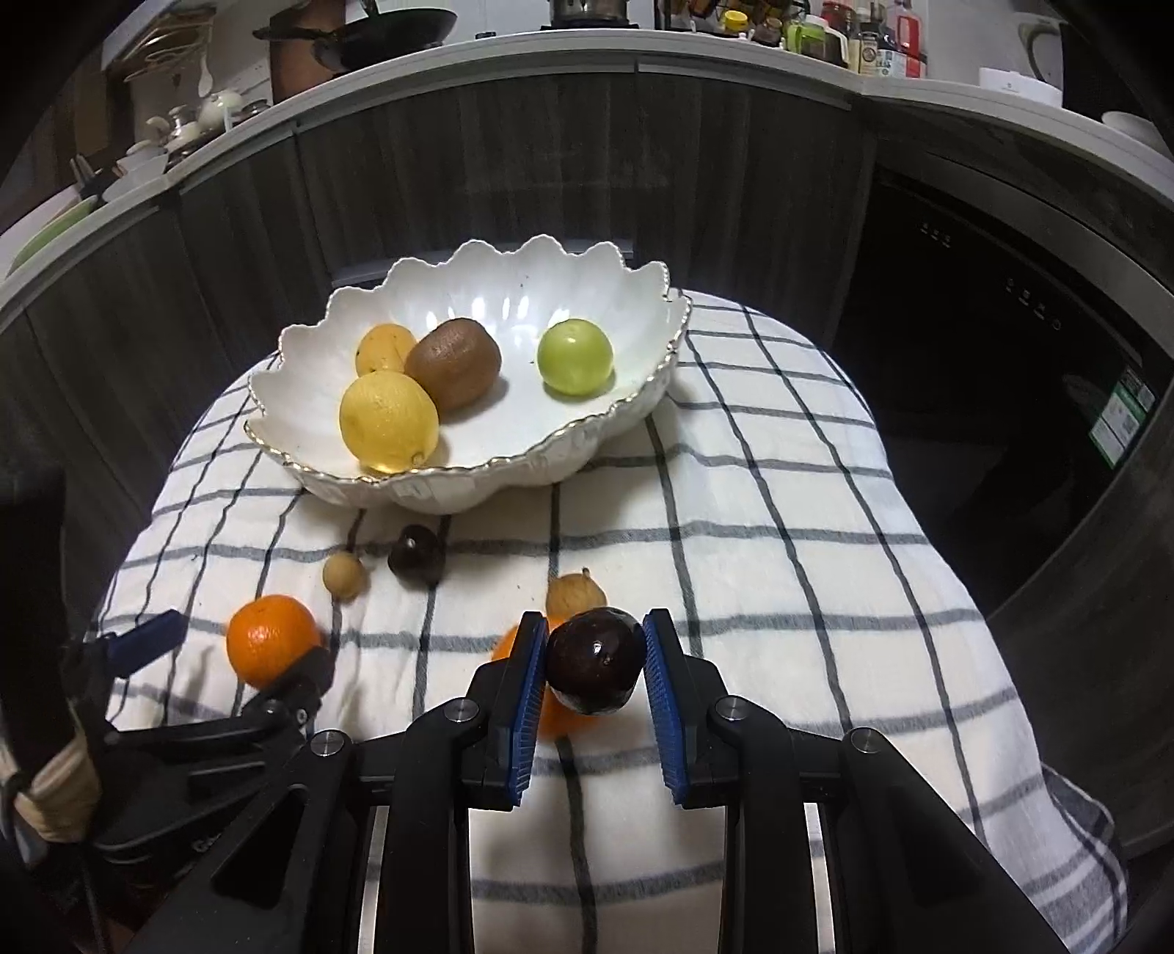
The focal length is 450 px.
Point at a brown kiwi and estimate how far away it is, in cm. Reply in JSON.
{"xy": [454, 362], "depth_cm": 25.2}
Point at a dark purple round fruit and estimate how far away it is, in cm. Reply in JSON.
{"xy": [596, 650], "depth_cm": 10.3}
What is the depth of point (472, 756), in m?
0.066
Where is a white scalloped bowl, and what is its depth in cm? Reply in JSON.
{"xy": [299, 419], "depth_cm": 24.9}
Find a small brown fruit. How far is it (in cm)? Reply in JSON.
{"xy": [572, 594], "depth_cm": 18.0}
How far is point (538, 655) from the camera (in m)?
0.096
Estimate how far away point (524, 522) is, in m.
0.233
